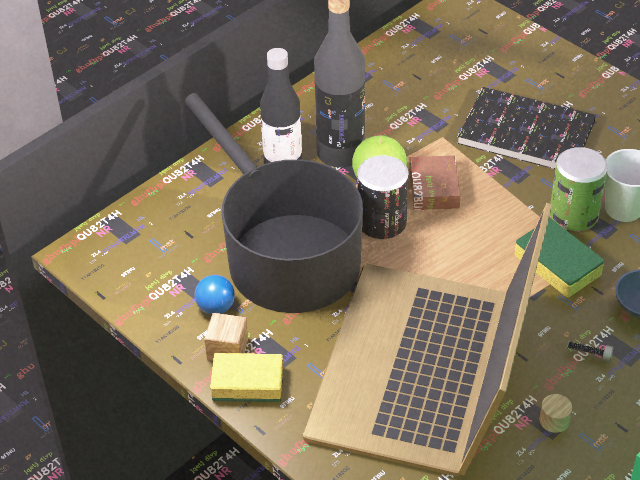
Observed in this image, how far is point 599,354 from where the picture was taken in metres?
1.895

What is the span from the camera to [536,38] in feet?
7.813

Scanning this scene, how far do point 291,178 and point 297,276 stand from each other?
19.5 cm

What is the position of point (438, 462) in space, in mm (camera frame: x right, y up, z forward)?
(152, -286, 1778)

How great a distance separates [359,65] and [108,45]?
6.024ft

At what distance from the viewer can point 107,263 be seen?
2.043 metres

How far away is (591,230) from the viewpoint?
6.787 ft

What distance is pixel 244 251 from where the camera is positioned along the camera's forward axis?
6.256 ft

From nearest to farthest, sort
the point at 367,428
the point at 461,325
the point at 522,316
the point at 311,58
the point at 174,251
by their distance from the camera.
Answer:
the point at 522,316 < the point at 367,428 < the point at 461,325 < the point at 174,251 < the point at 311,58

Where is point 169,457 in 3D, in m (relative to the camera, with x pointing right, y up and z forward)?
(-0.301, -0.435, 2.762)

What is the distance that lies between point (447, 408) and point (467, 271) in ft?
0.850

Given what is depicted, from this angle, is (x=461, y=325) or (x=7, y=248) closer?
(x=461, y=325)

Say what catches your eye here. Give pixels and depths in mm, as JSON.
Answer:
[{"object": "bottle", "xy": [339, 90], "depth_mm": 2056}, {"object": "cup", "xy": [623, 185], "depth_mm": 2012}]

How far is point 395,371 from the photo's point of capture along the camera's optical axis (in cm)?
187.8

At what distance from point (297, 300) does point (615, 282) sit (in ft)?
1.516

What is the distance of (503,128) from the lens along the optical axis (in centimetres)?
220.3

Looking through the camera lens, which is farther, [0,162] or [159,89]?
[159,89]

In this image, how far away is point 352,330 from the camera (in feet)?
6.332
